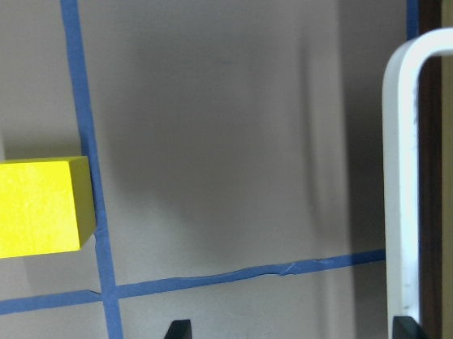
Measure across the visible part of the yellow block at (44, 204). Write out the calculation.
Physical span ≈ 5.3 cm
Edge pixels: (42, 159), (48, 253)
Apparent span = √((48 - 42)² + (253 - 159)²) = 94 px
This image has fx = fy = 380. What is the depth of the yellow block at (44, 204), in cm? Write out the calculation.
Depth = focal length × physical span / apparent span = 380 × 5.3 / 94 = 21.4 cm
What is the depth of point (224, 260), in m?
0.284
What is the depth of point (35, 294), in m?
0.257
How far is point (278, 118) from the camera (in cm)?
27.6
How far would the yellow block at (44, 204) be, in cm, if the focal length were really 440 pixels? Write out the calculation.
Depth = focal length × physical span / apparent span = 440 × 5.3 / 94 = 24.8 cm
